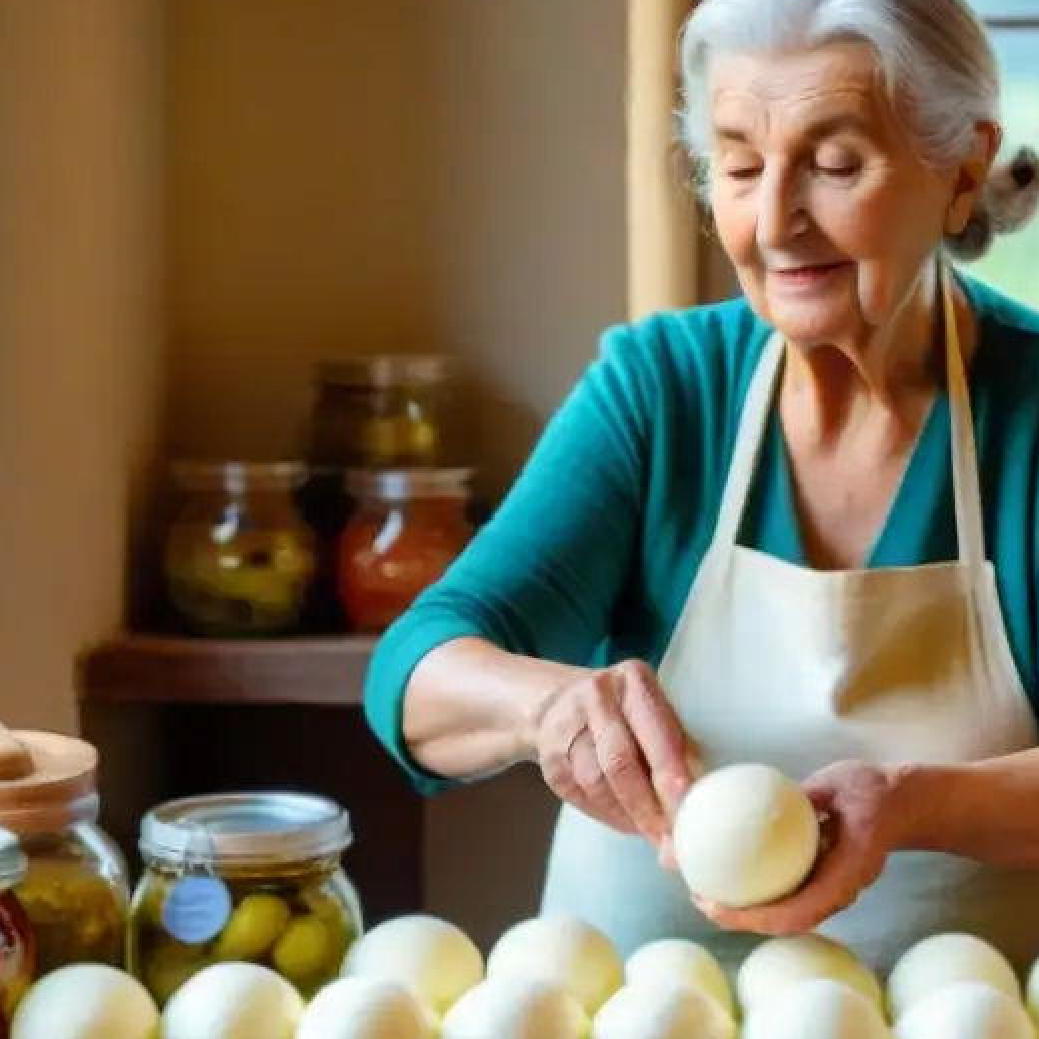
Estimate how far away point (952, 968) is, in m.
1.555
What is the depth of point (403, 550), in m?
3.135
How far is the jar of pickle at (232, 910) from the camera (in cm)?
153.4
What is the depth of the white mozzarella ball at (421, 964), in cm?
154.7
